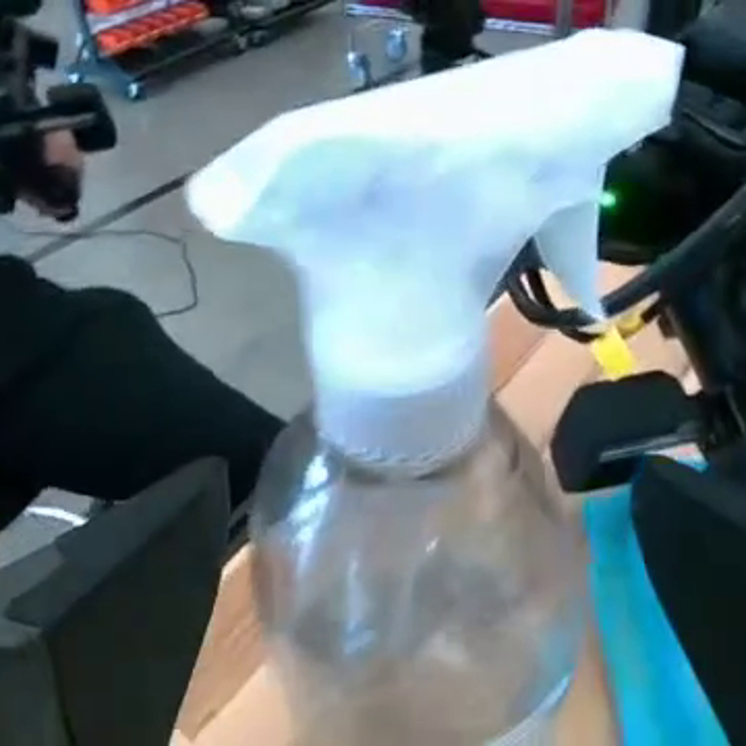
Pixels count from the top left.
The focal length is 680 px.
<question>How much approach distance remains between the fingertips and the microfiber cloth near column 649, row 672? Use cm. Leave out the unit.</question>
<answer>12.4</answer>
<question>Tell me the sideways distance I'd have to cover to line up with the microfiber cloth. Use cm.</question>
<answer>10.5 right</answer>
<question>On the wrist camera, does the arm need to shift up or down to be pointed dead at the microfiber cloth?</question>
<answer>down</answer>
